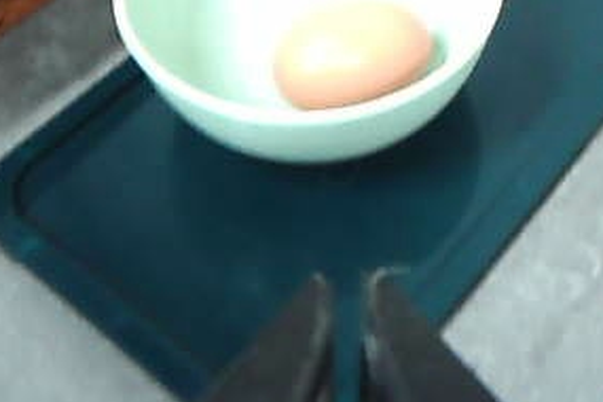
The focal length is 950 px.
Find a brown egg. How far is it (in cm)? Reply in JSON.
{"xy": [356, 49], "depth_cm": 32.6}
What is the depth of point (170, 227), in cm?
33.2
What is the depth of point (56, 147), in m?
0.354
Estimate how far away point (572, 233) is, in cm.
32.9
